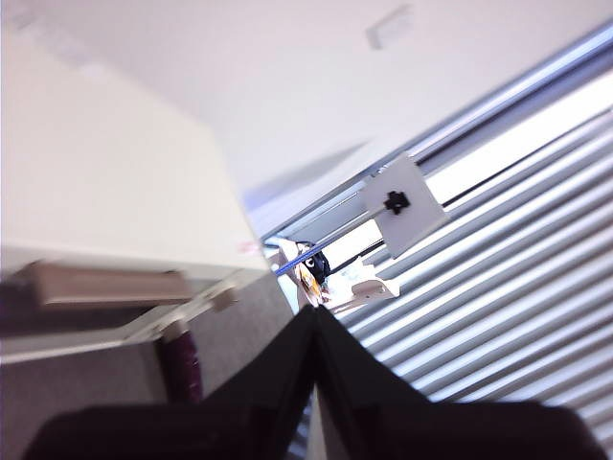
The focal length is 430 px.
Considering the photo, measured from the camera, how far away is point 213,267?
1.286ft

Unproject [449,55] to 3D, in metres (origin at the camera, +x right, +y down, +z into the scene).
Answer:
(0.339, -0.439, 1.092)

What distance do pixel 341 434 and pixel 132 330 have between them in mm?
427

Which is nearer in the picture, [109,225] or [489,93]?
[109,225]

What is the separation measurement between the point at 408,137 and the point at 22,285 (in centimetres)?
139.6

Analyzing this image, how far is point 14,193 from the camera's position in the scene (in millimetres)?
238

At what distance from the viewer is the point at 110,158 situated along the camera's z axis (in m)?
0.33

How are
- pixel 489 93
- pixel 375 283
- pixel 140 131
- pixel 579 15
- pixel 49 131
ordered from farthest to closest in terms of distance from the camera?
pixel 375 283
pixel 489 93
pixel 579 15
pixel 140 131
pixel 49 131

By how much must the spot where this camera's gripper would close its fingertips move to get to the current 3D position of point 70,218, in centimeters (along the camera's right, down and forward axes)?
(-14.8, -3.7, 14.1)

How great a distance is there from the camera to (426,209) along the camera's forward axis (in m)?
1.28

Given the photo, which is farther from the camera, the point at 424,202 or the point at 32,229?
the point at 424,202

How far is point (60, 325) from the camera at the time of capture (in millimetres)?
360

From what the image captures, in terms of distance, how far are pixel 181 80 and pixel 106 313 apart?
480 millimetres

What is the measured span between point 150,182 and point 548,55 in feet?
4.82

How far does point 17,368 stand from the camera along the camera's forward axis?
0.40 meters

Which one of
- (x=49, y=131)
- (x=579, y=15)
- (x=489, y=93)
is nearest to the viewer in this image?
(x=49, y=131)

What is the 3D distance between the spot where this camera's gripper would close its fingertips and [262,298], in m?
0.80

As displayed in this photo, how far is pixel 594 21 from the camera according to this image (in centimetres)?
131.1

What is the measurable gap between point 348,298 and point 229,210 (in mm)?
1626

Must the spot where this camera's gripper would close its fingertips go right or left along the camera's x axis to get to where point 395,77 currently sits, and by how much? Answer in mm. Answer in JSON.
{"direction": "right", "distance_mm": 197}

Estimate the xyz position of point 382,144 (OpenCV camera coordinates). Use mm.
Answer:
(230, -289, 1454)

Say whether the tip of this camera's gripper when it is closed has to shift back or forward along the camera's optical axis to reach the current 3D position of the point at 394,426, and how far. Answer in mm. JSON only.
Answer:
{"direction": "back", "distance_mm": 70}

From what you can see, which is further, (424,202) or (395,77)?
(424,202)

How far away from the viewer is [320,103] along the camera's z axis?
1.01 meters

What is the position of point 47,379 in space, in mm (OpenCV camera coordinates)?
(-255, 142, 417)

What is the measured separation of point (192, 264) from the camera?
359mm

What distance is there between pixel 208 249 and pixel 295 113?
68.1 centimetres
